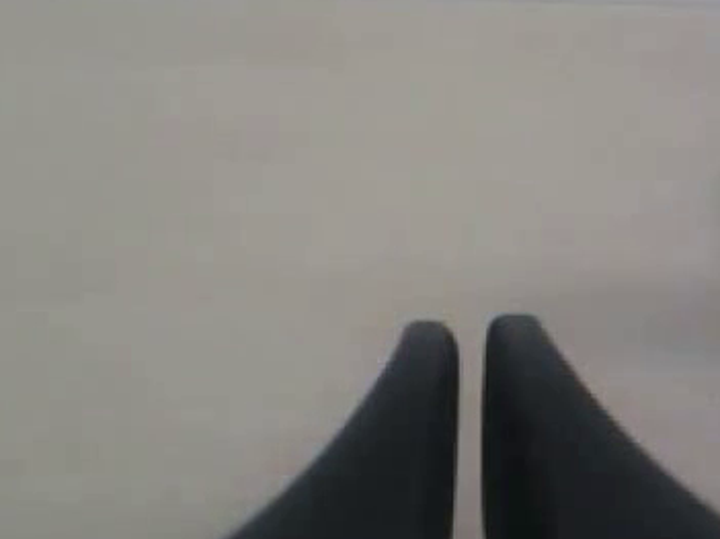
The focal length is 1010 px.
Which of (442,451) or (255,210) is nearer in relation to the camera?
(442,451)

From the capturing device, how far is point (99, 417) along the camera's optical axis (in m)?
0.377

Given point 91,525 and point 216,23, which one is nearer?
point 91,525

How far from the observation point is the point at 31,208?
478mm

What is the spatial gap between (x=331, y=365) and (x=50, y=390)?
10.0 cm

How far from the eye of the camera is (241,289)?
0.430 metres

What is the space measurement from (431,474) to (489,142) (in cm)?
45.0

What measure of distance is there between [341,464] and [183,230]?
0.387 metres

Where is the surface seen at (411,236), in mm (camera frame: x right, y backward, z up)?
(23, -458, 15)

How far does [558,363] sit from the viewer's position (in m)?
0.103

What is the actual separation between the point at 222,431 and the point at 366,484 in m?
0.295

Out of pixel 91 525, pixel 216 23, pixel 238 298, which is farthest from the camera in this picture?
pixel 216 23

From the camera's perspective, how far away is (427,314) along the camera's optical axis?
41.5cm

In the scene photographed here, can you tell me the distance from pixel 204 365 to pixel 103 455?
0.166 feet

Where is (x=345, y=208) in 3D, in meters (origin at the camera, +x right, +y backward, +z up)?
(-0.007, -0.476, 0.029)

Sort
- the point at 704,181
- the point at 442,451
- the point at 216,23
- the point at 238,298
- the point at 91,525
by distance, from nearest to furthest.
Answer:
the point at 442,451
the point at 91,525
the point at 238,298
the point at 704,181
the point at 216,23

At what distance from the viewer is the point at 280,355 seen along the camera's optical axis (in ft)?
1.309

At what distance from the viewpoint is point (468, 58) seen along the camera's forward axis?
0.602 m

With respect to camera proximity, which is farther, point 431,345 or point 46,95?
point 46,95

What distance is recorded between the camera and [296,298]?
0.425 metres

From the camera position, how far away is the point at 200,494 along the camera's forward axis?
349 millimetres

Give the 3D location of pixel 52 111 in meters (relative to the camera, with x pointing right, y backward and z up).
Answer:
(-0.160, -0.548, 0.084)

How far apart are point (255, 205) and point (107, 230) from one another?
2.55 inches
